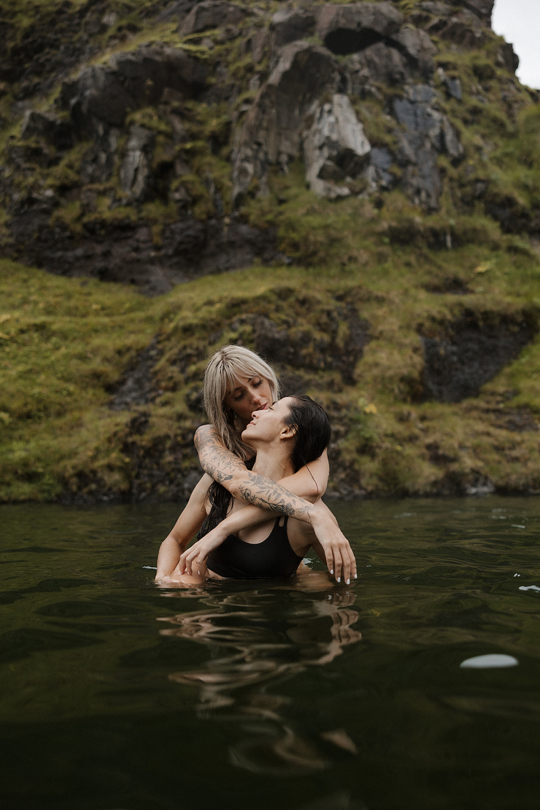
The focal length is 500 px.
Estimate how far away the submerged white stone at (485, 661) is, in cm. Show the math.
Edge pixels: (461, 662), (517, 660)
Real size ≈ 21.8 cm
Apparent size = √((517 - 461)² + (662 - 660)²) = 56 px
Depth = focal length · real size / apparent size = 500 · 21.8 / 56 = 194.6 cm
